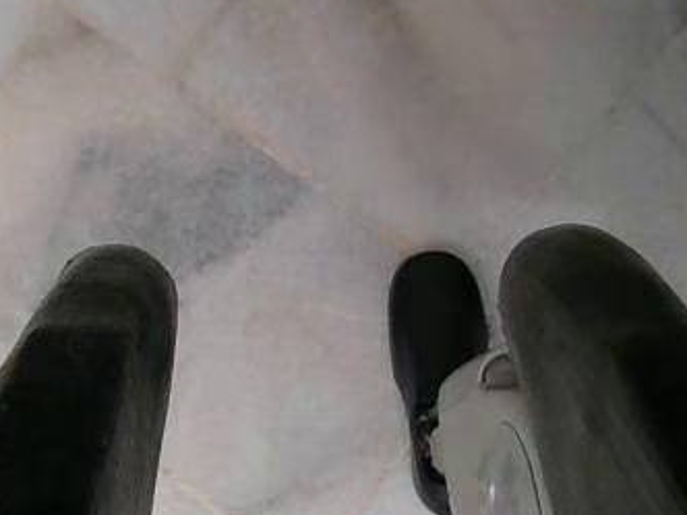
- 3D dist the floor near (236, 17) to the spot at pixel (135, 46): 8.3 cm.
- direct distance the spot at pixel (671, 261)–the spot at pixel (174, 147): 38.5 cm.
- the floor near (236, 17) depth (from camera): 64.8 cm.
- depth to the spot at pixel (431, 379): 59.9 cm.
- d(the spot at pixel (164, 125), the spot at pixel (468, 255)): 25.6 cm.
